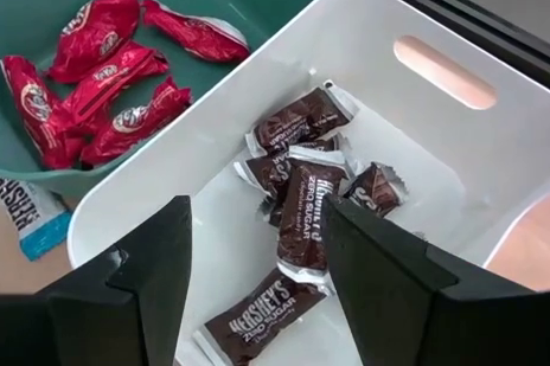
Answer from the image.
Is the gap between the fingertips and the white basket at (x=517, y=142) smaller than 10 cm? Write 1 for yes and 0 for no.
0

